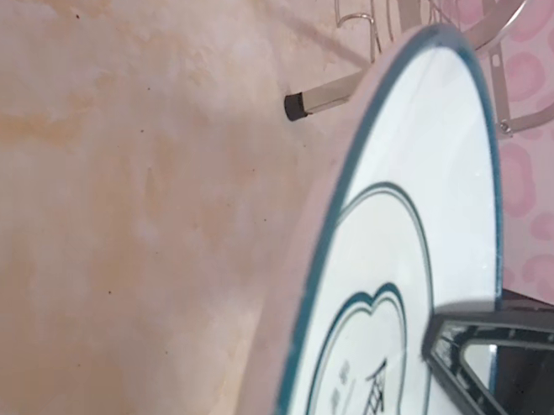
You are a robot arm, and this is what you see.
[request] How far is pixel (342, 332) to pixel (287, 70), in centimetres?
[reply] 26.3cm or so.
[request] distance camera pixel (110, 0)
Use centimetres.
[reply] The camera is 24.1cm from pixel (110, 0).
[request] Which one is deeper in the image, pixel (342, 332) or pixel (71, 20)?
[reply] My answer is pixel (71, 20).
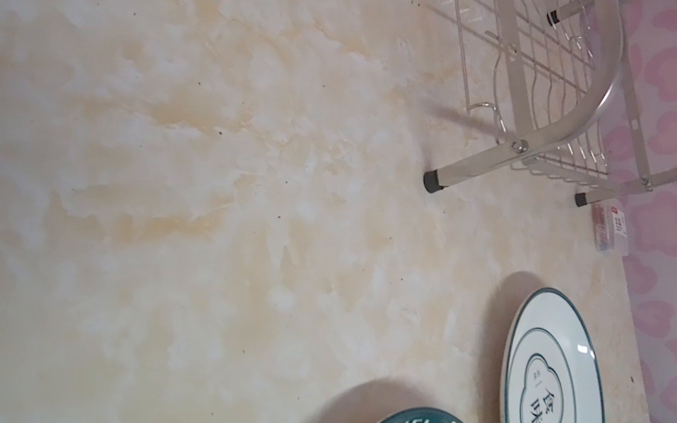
[request] How far is pixel (59, 109) to pixel (382, 300), in centimetres?
[reply] 20.2cm or so.
[request] distance camera pixel (670, 173)
Use centimetres.
[reply] The camera is 50.1cm from pixel (670, 173).
[request] Which one is deeper in the image, pixel (328, 29) or pixel (157, 234)?
[reply] My answer is pixel (328, 29).
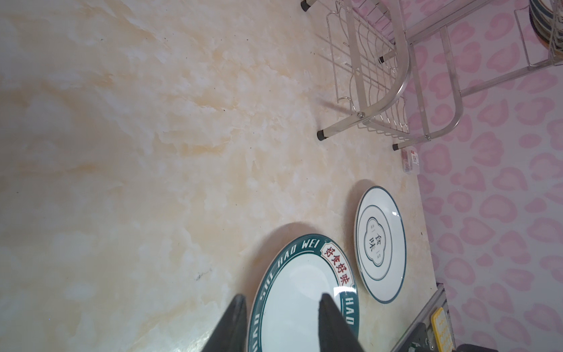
[request] How far is pixel (544, 333) to pixel (217, 91), in centimetres?
[reply] 88.7cm or so.
[request] distance camera pixel (279, 13)
Use centimetres.
[reply] The camera is 36.4cm from pixel (279, 13).
[request] Which one is deeper in the image, pixel (544, 333) or pixel (323, 85)?
[reply] My answer is pixel (544, 333).
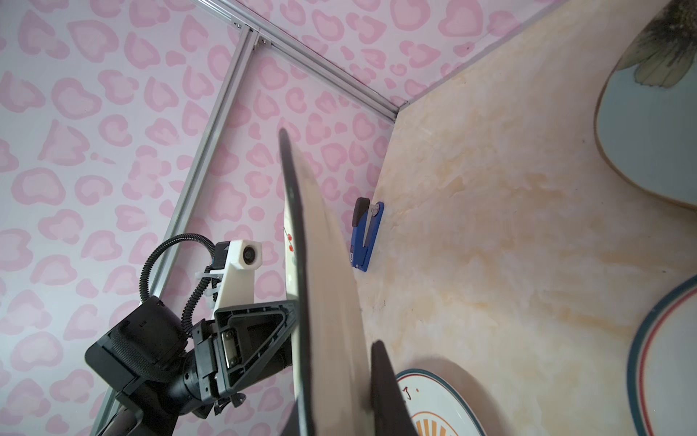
[request] How far is pixel (236, 200) to pixel (263, 28), in centimetres?
[reply] 37.1cm or so.
[request] distance camera pixel (331, 40)
Use centimetres.
[reply] The camera is 54.7cm from pixel (331, 40).
[request] Which one is deeper in the image, pixel (233, 355) or pixel (263, 28)?
[reply] My answer is pixel (263, 28).
